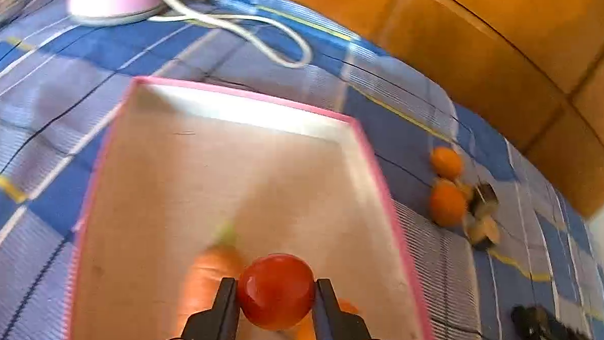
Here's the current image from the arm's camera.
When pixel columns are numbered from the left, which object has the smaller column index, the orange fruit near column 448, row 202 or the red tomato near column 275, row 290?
the red tomato
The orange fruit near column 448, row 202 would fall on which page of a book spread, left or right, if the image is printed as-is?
right
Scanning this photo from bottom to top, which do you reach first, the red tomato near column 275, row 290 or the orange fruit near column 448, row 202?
the red tomato
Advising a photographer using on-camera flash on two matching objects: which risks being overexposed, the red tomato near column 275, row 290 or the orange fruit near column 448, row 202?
the red tomato
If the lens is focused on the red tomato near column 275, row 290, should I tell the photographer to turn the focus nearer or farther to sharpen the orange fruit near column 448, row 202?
farther
